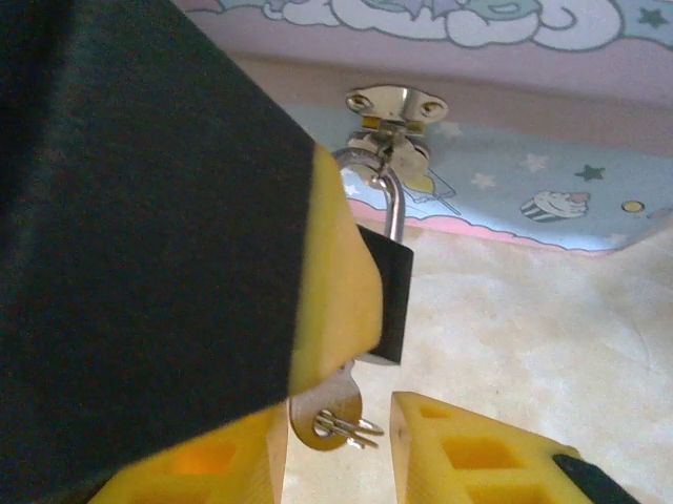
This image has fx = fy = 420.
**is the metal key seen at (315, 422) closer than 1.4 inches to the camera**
No

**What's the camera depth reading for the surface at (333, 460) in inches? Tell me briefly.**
The camera sees the surface at (333, 460) at a depth of 4.9 inches.

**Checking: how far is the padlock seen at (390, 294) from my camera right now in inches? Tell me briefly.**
The distance between the lens and the padlock seen at (390, 294) is 3.7 inches.

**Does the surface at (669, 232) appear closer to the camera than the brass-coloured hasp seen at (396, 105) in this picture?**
No

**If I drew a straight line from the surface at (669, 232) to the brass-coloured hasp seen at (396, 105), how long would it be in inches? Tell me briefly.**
The surface at (669, 232) and the brass-coloured hasp seen at (396, 105) are 4.5 inches apart.

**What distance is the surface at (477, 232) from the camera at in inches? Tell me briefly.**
The surface at (477, 232) has a depth from the camera of 5.7 inches.

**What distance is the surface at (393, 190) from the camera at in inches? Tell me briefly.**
The distance from the camera to the surface at (393, 190) is 4.3 inches.

